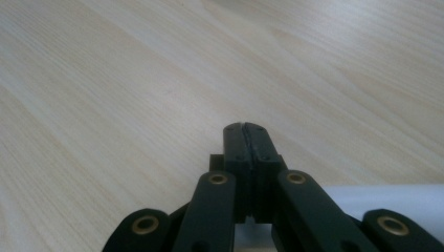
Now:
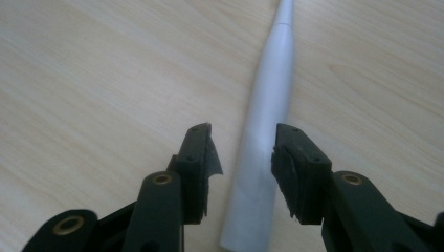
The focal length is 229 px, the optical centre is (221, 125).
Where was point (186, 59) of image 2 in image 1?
[291, 126]
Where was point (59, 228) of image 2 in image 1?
on the gripper
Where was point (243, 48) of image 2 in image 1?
[365, 115]
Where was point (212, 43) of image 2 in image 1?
[322, 105]
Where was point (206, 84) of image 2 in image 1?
[320, 163]
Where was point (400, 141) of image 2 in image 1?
out of view
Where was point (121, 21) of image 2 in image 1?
[210, 72]
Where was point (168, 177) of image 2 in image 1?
on the gripper
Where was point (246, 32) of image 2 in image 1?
[366, 91]
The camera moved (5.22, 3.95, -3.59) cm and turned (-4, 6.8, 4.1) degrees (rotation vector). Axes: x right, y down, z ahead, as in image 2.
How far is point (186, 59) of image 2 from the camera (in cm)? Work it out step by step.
In image 1: (291, 126)
Lens distortion: small
Corrected for the turn = (291, 126) rotated by (4, -6.8, -4.1) degrees = (262, 106)
Disparity in x = 262 − 186 = 76 px
Pixels from centre = 262 − 221 = 41 px
Depth = (focal length × move right − pixels from centre × move ahead) / disparity = (229 × 5.22 − 41 × (-3.59)) / 76 = (1195.38 − (-147.19)) / 76 = 1342.57 / 76 = 17.7 cm
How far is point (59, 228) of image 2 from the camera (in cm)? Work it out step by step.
In image 1: it moves with the camera, so can't triangulate
Depth by eye ≈ 5.4 cm
